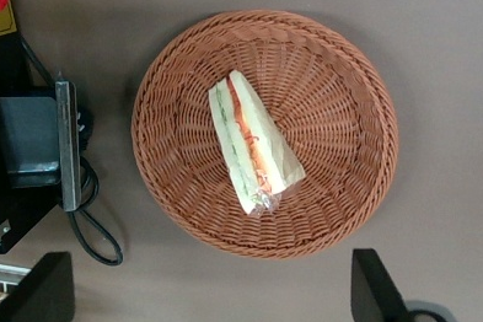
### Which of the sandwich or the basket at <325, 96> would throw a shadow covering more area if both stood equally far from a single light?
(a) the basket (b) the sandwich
a

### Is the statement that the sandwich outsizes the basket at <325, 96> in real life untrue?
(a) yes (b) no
a

